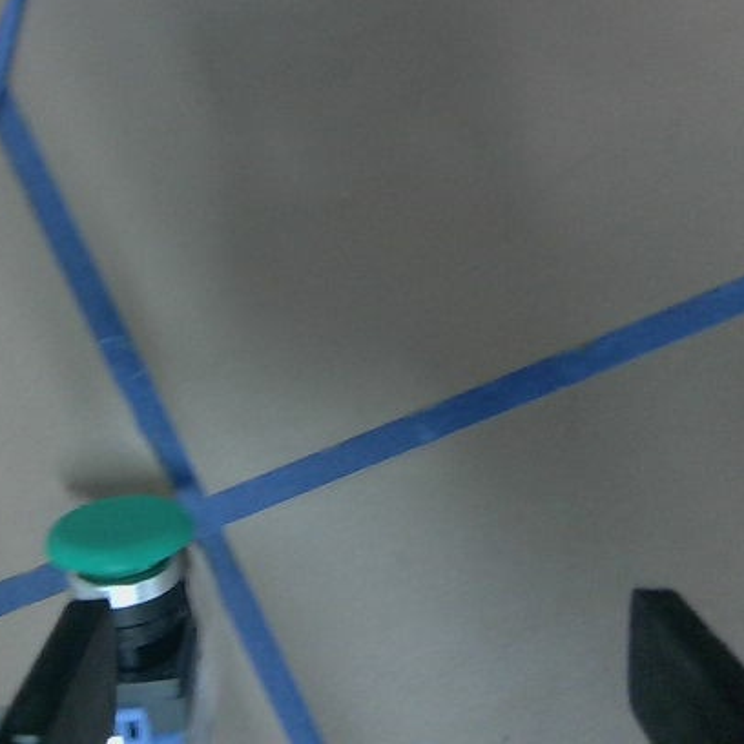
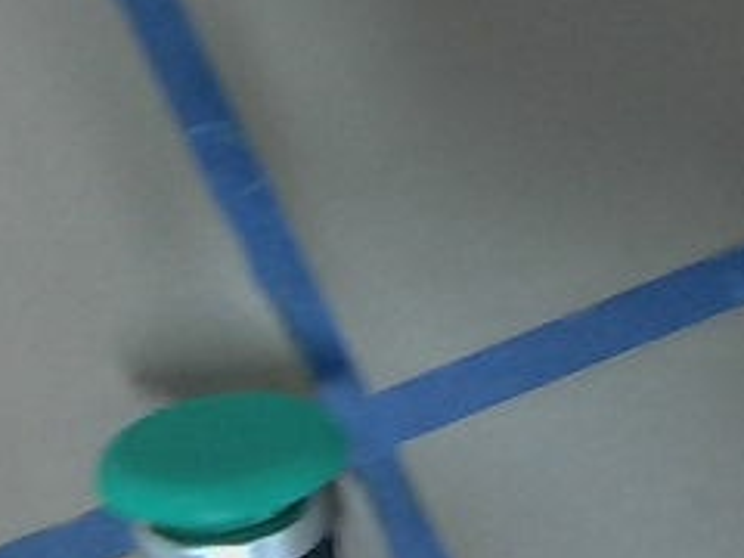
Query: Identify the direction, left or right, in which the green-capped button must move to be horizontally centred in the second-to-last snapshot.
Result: Right
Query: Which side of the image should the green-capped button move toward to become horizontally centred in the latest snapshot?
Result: Right
